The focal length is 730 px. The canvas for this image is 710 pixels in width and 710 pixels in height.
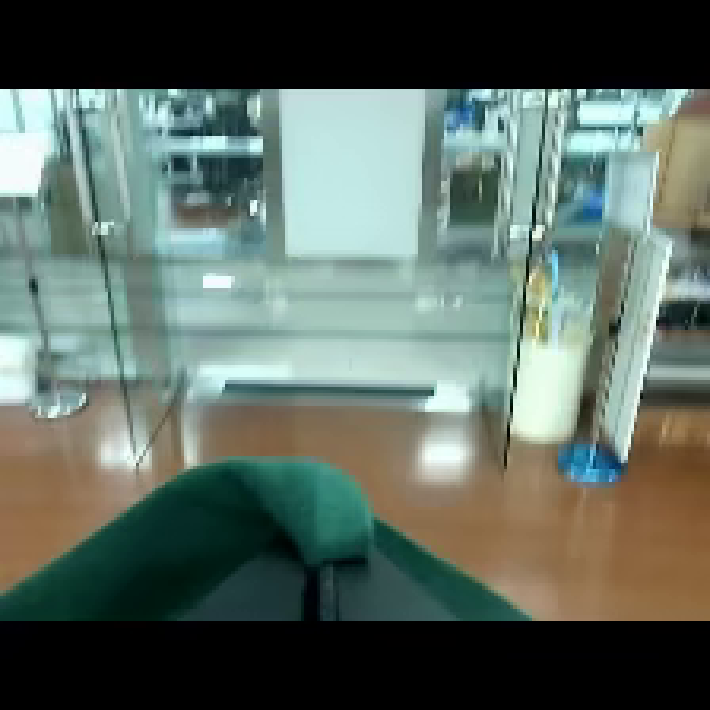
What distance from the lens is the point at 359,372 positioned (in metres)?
1.236
